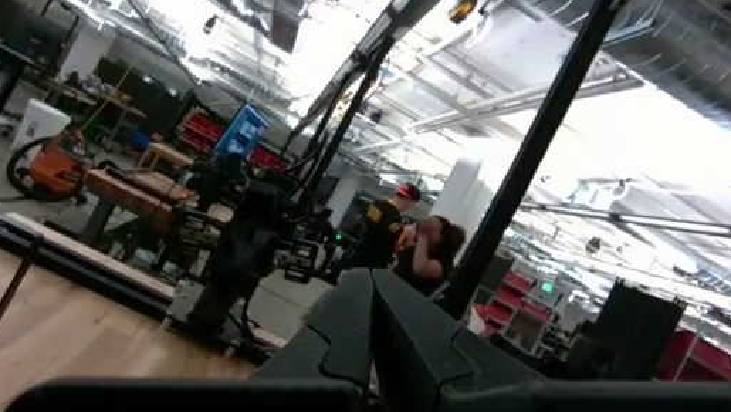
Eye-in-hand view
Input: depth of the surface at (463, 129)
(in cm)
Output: Around 541 cm
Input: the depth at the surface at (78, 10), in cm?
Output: Around 469 cm
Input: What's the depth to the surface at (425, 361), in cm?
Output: Around 6 cm
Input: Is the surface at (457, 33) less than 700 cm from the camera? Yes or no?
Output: Yes
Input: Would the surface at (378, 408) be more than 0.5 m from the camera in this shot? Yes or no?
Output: Yes
